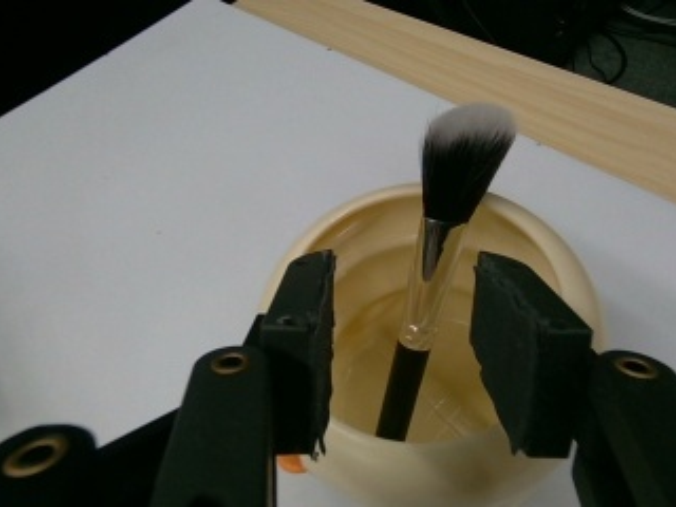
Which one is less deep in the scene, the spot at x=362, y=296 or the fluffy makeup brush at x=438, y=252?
fluffy makeup brush at x=438, y=252
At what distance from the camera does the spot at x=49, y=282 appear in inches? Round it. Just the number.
12
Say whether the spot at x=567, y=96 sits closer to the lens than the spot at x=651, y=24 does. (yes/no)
yes
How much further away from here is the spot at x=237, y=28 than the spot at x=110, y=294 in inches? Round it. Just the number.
6
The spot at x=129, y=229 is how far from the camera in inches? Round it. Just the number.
12
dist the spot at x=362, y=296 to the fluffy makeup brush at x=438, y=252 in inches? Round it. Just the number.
2
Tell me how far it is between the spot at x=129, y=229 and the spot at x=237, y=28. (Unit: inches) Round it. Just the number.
9
